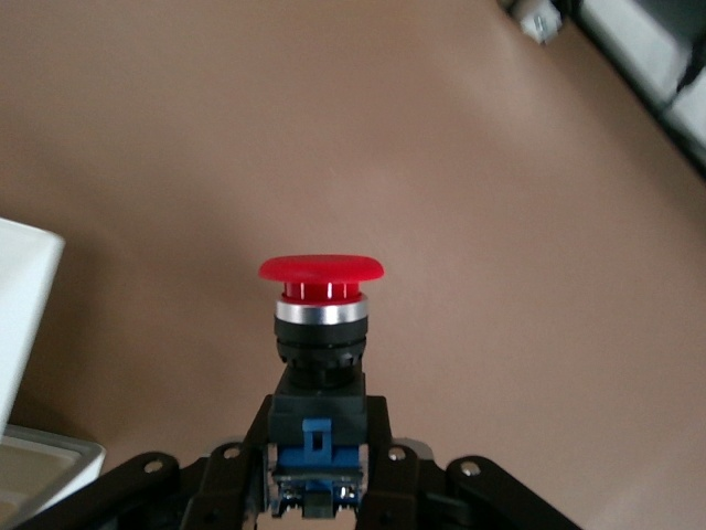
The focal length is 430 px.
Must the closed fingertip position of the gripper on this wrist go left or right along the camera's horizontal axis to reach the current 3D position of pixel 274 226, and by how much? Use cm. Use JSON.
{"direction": "left", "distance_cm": 6.6}

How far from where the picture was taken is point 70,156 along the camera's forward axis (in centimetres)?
38.8

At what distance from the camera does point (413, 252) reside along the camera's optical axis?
414mm

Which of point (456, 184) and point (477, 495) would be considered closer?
point (477, 495)

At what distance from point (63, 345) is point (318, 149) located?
29.8 centimetres

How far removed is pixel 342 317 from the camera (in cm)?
13.0

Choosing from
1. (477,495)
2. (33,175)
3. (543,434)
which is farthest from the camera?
(543,434)

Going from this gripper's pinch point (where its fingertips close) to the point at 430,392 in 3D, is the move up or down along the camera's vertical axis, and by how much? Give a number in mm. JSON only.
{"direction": "down", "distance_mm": 64}

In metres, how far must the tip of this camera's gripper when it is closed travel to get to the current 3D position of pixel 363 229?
0.264

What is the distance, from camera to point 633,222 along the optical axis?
0.429 meters

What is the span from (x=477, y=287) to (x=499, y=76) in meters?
0.208

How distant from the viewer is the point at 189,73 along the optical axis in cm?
39.4

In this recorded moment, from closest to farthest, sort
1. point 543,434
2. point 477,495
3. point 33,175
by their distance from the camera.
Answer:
point 477,495
point 33,175
point 543,434

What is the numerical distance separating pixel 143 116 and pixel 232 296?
18.5 cm

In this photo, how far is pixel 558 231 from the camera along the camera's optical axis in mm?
424

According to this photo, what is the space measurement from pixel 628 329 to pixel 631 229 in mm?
102

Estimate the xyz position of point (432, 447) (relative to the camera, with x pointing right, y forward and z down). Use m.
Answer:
(0.076, 0.420, 0.179)

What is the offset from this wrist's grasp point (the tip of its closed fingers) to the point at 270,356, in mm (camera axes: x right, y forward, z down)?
(-70, 242, 25)

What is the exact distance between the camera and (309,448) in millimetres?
119

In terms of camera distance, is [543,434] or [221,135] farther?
[543,434]

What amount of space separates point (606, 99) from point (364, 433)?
1.463 ft

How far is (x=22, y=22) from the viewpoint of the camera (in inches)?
15.04

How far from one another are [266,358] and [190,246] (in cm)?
12.7

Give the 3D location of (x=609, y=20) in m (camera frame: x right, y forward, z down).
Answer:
(0.248, 0.414, -0.241)

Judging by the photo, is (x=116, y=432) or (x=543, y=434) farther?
(x=543, y=434)

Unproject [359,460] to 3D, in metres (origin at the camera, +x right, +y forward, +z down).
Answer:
(0.001, 0.121, 0.055)

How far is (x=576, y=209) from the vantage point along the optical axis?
42.5 centimetres
